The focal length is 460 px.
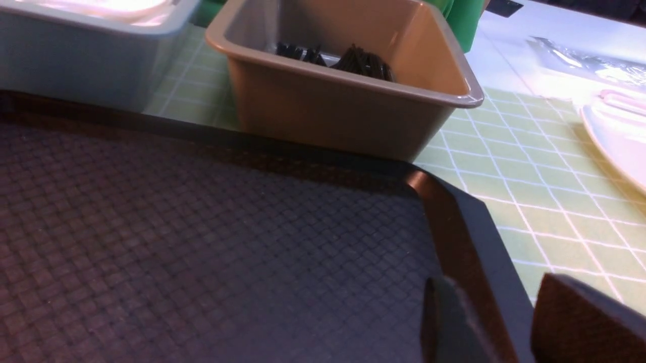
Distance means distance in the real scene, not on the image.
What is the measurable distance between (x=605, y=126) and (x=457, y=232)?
0.37 metres

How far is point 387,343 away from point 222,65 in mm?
377

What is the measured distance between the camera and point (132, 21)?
1.475 feet

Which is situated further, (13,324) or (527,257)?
(527,257)

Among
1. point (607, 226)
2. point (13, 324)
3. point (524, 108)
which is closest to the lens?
point (13, 324)

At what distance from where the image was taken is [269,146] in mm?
394

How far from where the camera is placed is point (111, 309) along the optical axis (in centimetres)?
25.2

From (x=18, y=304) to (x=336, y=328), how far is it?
0.17 m

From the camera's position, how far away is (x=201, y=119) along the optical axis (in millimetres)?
424

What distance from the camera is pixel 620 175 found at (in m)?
0.50

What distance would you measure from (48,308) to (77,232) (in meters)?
0.06

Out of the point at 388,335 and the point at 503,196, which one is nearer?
the point at 388,335

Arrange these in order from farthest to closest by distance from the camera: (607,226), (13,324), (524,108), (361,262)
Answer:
1. (524,108)
2. (607,226)
3. (361,262)
4. (13,324)

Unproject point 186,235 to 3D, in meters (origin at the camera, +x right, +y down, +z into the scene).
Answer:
(-0.097, 0.030, 0.306)

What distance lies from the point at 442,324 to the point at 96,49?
14.03 inches

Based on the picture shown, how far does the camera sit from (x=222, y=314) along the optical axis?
0.26m

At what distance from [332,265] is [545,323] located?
0.21 metres

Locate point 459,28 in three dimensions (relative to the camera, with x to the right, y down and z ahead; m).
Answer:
(0.185, -0.237, 0.674)

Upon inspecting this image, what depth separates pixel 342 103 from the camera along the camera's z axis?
1.223 feet

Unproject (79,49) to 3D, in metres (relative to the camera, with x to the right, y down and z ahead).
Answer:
(-0.192, -0.107, 0.350)

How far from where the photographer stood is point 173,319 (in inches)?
10.00

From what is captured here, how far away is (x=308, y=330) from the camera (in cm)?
26.3

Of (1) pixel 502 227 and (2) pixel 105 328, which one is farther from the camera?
(1) pixel 502 227
